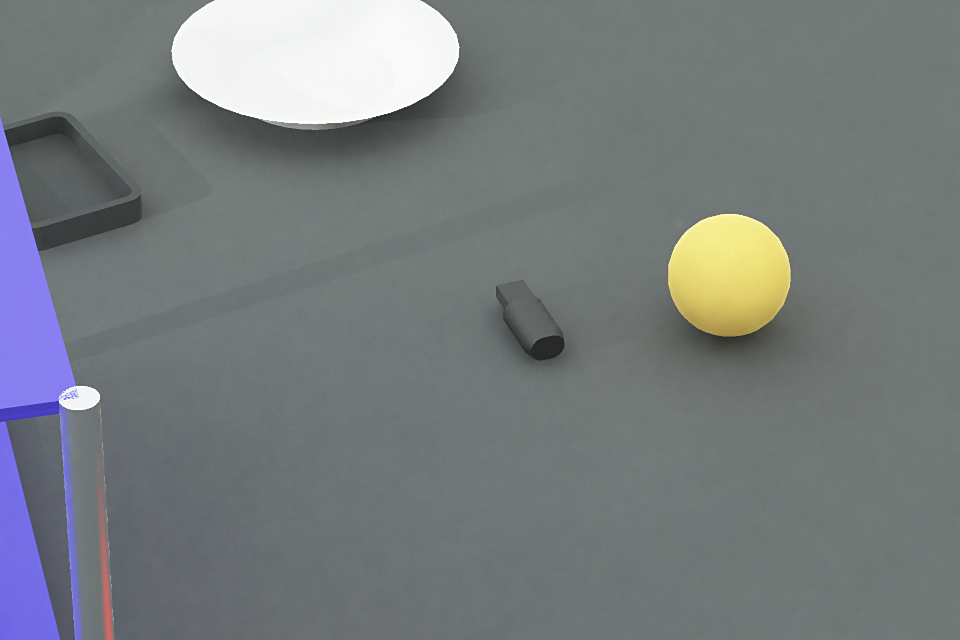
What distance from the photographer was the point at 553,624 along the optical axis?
1.45 metres

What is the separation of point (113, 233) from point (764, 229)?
12.10 inches

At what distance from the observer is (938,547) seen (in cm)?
148.9

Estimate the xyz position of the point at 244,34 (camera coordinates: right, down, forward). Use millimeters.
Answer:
(-118, -143, 1811)

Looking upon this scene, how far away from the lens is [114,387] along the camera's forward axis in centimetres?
157.6

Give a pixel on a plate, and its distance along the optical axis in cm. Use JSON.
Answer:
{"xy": [315, 58], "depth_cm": 180.3}

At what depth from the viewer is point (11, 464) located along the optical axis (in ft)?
4.99

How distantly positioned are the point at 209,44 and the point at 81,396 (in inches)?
23.24

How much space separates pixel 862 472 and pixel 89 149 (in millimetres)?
422

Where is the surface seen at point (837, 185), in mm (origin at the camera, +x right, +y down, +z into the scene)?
(170, -64, 1718)

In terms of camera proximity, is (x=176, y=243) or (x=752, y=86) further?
(x=752, y=86)

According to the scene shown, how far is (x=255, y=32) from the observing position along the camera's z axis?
5.952 ft

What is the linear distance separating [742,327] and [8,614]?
1.176ft

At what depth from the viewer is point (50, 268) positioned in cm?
165.2

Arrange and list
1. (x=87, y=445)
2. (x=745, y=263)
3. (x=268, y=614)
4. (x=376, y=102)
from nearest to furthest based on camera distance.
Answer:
1. (x=87, y=445)
2. (x=268, y=614)
3. (x=745, y=263)
4. (x=376, y=102)

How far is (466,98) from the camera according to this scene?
178.1 centimetres

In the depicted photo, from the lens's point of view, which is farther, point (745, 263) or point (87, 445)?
point (745, 263)

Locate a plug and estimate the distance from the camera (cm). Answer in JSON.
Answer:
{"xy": [530, 321], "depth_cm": 159.6}

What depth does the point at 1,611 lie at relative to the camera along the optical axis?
1440mm
